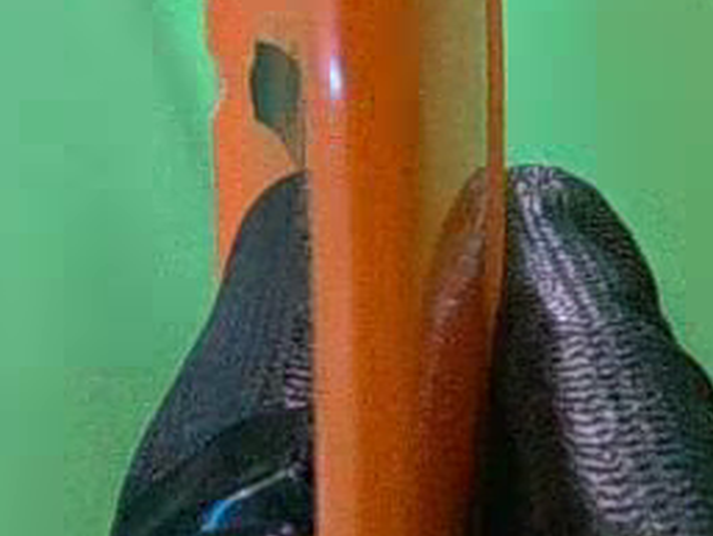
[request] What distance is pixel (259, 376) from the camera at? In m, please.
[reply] 0.065 m.
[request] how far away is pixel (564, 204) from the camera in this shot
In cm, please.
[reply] 7.9 cm.
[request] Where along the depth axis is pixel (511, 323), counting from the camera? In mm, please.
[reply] 72 mm.
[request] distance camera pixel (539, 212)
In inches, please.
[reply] 3.1 in.
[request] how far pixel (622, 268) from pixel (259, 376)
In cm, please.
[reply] 2.7 cm.
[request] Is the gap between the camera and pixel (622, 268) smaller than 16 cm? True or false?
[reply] True.
